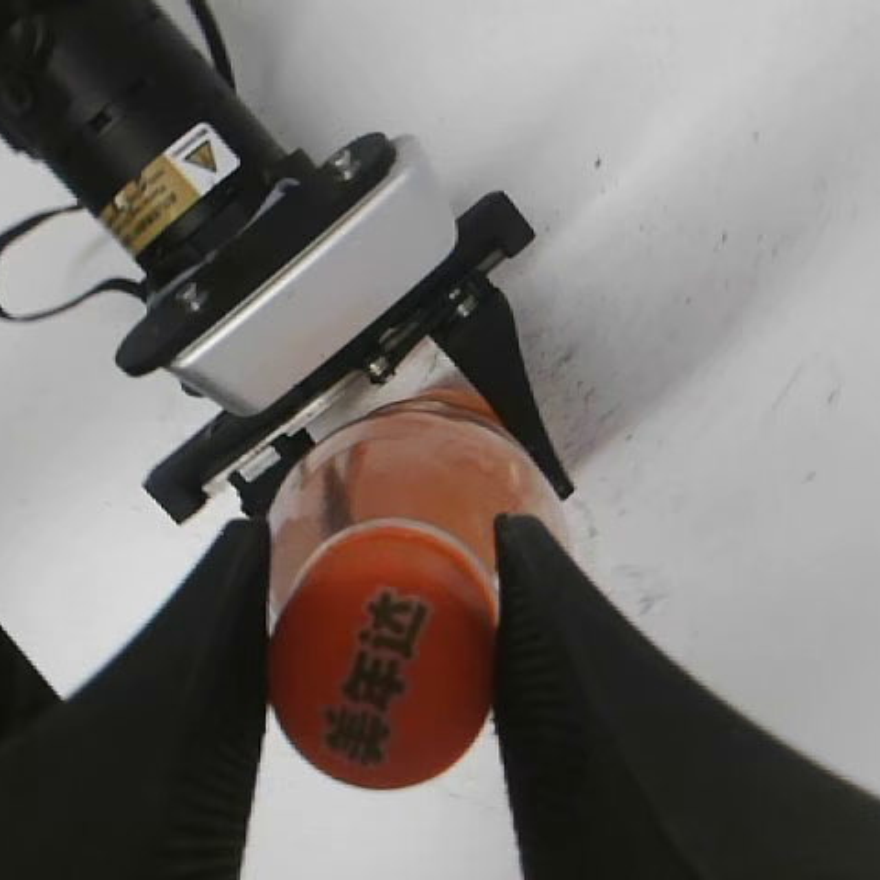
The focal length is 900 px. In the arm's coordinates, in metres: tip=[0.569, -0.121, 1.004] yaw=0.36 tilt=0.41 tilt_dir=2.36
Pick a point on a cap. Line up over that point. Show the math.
Cap: pixel (378, 681)
Going straight down, the gripper lands at: (386, 595)
Error right in the image ≈ 0.003 m
Error up in the image ≈ -0.003 m
Image right, in the arm's axes = (cos(yaw), sin(yaw)) = (cos(0.36), sin(0.36)) = (0.936, 0.352)
Image up, in the arm's axes = (-sin(yaw), cos(yaw)) = (-0.352, 0.936)
Move = error right × image right + error up × image up = 0.003 × (0.936, 0.352) + (-0.003) × (-0.352, 0.936) = (0.004, -0.002) m
Goal = tip + move = (0.569, -0.121) + (0.004, -0.002) = (0.573, -0.123) m
Length of the move = √(0.004² + (-0.002)²) = 0.004 m
Lined up before moving (within 0.02 m)? 0.004 < 0.02, so yes
